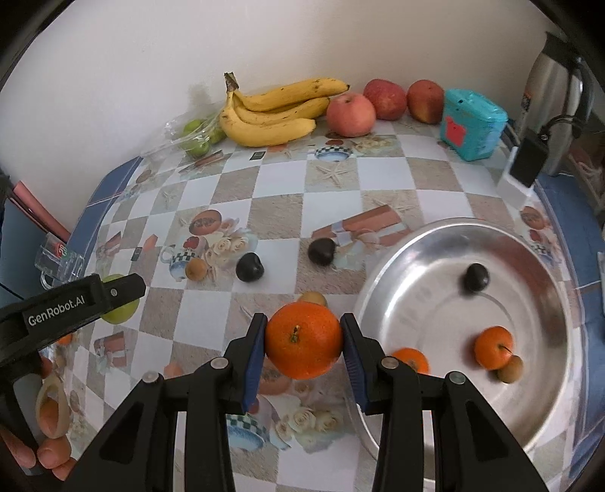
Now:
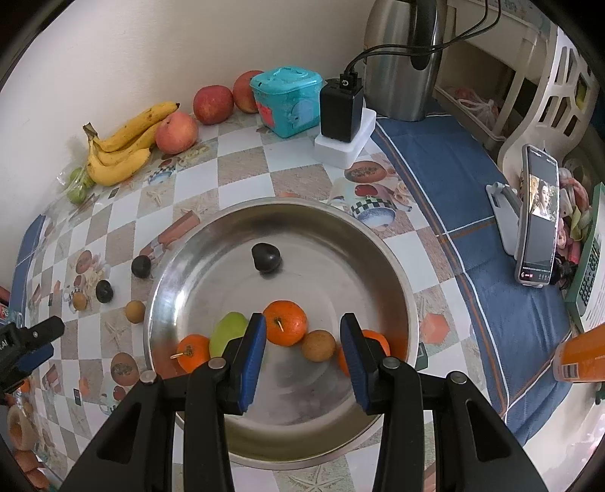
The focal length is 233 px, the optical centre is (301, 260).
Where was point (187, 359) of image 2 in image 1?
hidden
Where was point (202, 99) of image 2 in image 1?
[380, 90]
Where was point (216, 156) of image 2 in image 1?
[403, 155]
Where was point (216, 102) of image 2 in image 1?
[396, 99]
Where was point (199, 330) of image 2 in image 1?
[405, 343]
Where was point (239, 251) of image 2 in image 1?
[448, 264]
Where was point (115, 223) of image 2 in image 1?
[266, 189]
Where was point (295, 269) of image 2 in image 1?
[496, 296]
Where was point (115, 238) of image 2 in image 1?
[267, 206]
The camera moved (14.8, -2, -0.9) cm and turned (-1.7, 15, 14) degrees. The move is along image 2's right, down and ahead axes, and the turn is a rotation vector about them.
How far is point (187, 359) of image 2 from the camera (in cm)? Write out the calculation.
Match in image 1: hidden, so can't triangulate
Depth ≈ 16.3 cm
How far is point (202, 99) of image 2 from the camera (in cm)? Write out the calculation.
Match in image 1: (380, 90)
Lens distortion: too large to triangulate
Depth ≈ 29.4 cm
